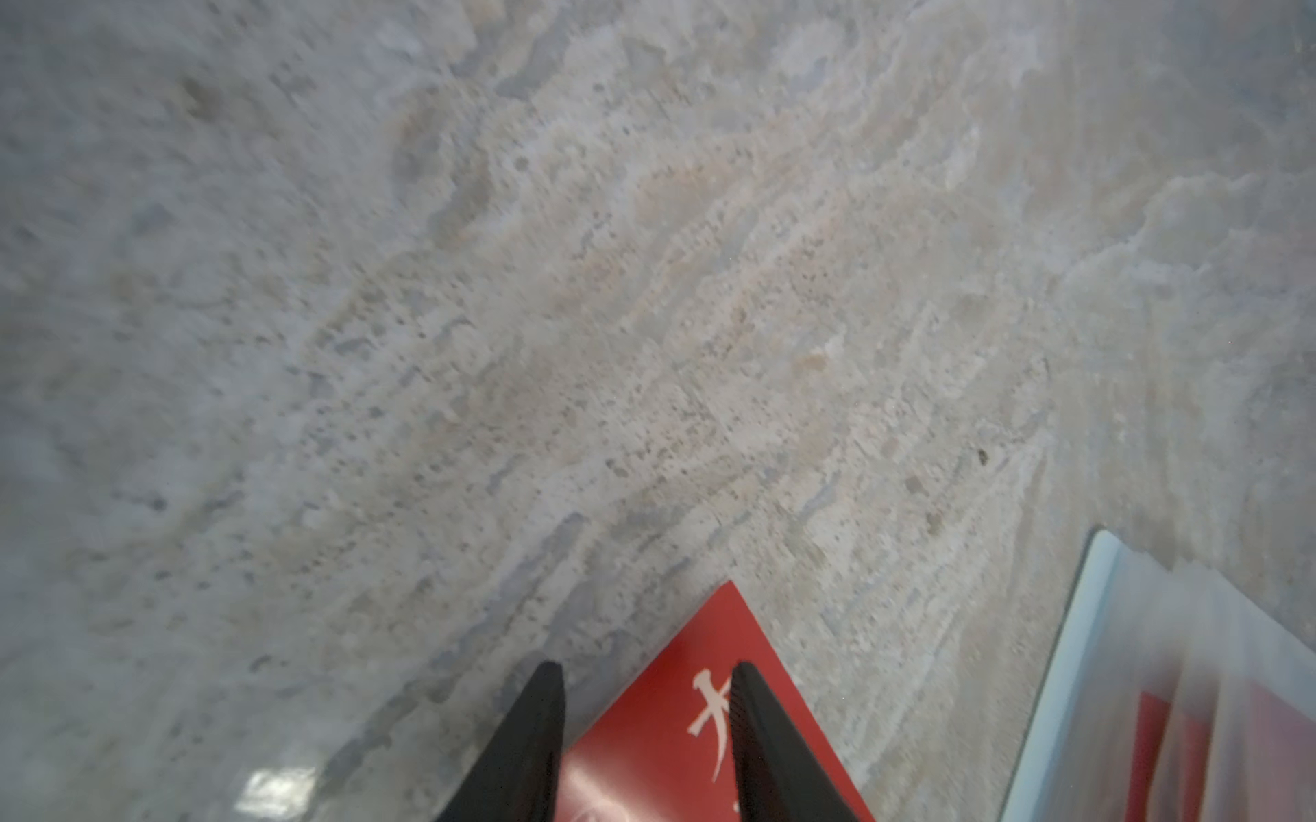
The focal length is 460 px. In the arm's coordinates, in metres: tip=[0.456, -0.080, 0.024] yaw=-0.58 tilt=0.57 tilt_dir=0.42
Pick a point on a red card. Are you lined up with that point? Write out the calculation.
Red card: at (651, 766)
Spot straight below the gripper: (636, 658)
Gap right in the picture ≈ 0.003 m
Gap up in the picture ≈ -0.023 m
Picture right, in the arm's axes = (cos(yaw), sin(yaw)) = (cos(-0.58), sin(-0.58)) = (0.836, -0.548)
Picture up, in the arm's axes = (-sin(yaw), cos(yaw)) = (0.548, 0.836)
Move = gap right × picture right + gap up × picture up = 0.003 × (0.836, -0.548) + (-0.023) × (0.548, 0.836) = (-0.010, -0.021) m
Goal = tip + move = (0.456, -0.080) + (-0.010, -0.021) = (0.446, -0.101) m
Distance to move = √((-0.010)² + (-0.021)²) = 0.023 m
Lined up (within 0.02 m)? 0.023 ≥ 0.02, so no
